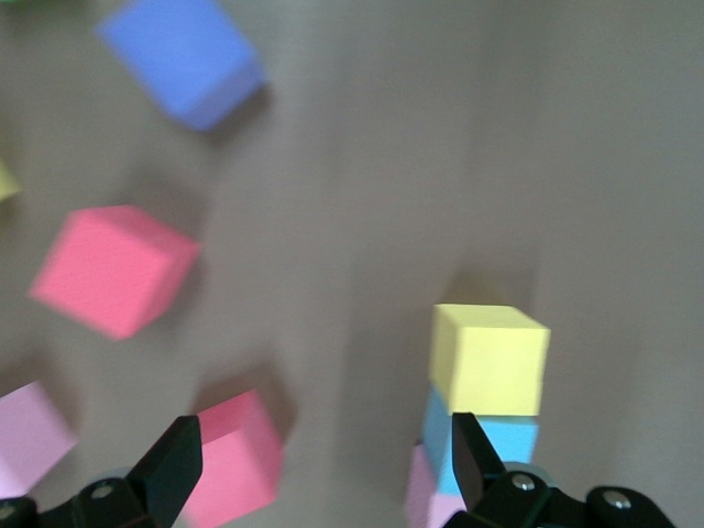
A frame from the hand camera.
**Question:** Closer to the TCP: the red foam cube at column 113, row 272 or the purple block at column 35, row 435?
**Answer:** The red foam cube.

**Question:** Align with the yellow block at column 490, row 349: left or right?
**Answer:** Right.

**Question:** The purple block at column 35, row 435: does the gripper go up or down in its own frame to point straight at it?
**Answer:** Down.

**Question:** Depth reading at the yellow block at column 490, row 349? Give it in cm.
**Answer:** 28.0 centimeters.

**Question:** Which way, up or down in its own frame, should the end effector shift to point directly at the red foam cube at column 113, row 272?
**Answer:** Up.

